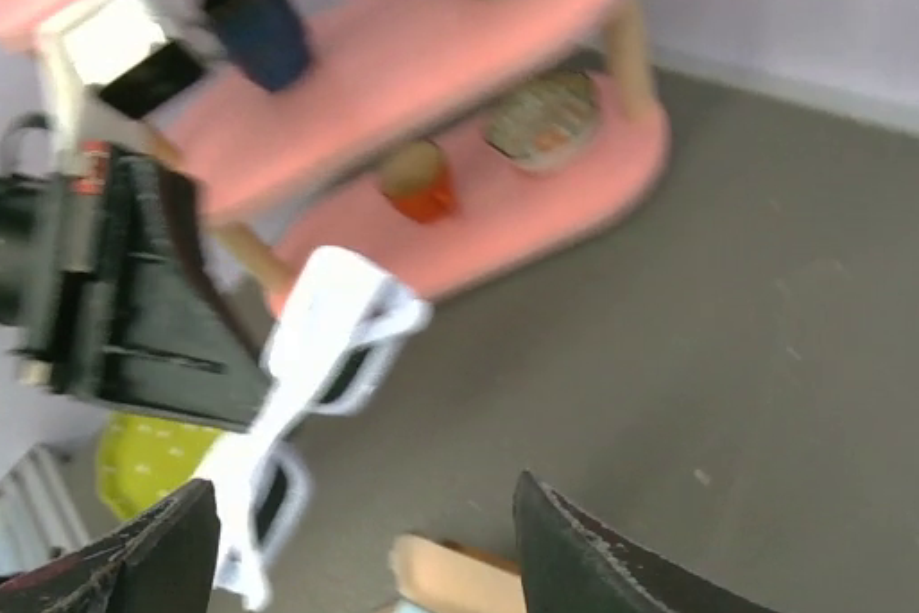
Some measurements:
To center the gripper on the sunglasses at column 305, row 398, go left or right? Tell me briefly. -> Should be left.
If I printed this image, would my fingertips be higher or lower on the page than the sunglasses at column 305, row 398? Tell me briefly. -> The fingertips are lower in the image.
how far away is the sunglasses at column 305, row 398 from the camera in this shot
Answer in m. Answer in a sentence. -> I'd estimate 0.267 meters.
